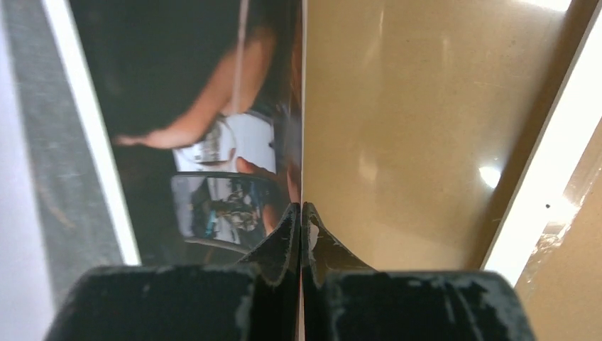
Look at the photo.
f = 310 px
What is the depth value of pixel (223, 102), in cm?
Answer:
I'd estimate 24.9 centimeters.
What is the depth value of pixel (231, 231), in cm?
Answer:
29.2 centimeters or so.
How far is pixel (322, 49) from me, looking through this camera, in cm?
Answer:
Roughly 20.6 centimeters from the viewpoint.
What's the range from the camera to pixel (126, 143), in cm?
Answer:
29.7 centimeters, roughly.
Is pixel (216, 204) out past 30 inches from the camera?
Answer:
no
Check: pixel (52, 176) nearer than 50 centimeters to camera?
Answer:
yes
